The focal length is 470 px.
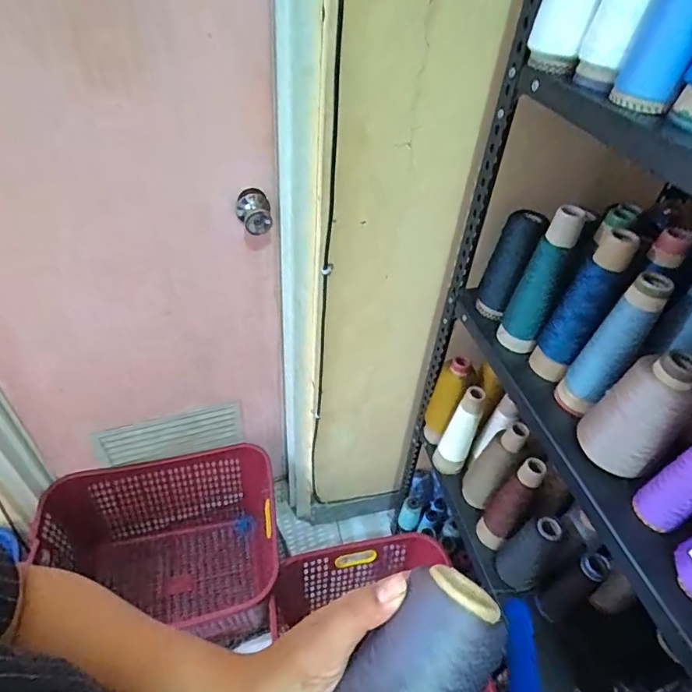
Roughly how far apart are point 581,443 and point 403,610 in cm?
46.5

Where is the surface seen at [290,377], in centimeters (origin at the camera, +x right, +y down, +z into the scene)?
(-12.3, 7.0, 104.9)

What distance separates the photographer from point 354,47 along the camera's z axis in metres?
0.596

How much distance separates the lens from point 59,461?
1.123 m

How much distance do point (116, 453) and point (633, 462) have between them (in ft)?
3.512

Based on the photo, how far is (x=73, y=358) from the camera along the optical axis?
3.443 feet

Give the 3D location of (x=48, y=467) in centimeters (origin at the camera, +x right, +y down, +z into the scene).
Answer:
(-69.9, 28.7, 111.4)

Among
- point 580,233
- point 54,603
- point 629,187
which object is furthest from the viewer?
point 629,187

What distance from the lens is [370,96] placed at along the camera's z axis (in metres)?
0.652

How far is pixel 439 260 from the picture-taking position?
86.9cm

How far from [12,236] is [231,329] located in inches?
18.15

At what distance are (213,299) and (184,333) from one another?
0.412 ft

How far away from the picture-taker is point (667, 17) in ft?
1.468

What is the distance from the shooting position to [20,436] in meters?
1.026

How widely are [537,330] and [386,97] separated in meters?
0.399

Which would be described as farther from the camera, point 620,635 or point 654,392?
point 620,635

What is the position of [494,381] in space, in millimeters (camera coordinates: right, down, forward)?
(285, 68, 909)

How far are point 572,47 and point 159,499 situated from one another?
129.8cm

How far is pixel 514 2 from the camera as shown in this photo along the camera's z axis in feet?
1.963

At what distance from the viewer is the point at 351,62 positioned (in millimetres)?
615

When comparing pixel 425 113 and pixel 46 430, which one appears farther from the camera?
pixel 46 430

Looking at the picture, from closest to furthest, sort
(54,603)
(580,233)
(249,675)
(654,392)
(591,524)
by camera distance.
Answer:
(249,675) → (54,603) → (654,392) → (580,233) → (591,524)

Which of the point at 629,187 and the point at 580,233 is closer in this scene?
the point at 580,233
